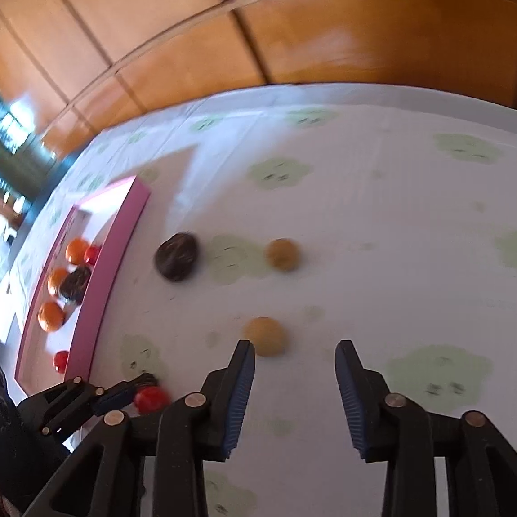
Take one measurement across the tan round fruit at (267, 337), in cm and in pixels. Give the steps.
Physical size ≈ 2.9 cm
Edge pixels: (252, 319), (280, 353)
Size in pixels = √((280 − 252)² + (353 − 319)²) = 44 px
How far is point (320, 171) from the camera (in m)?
0.239
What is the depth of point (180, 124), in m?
0.383
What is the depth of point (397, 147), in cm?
22.7
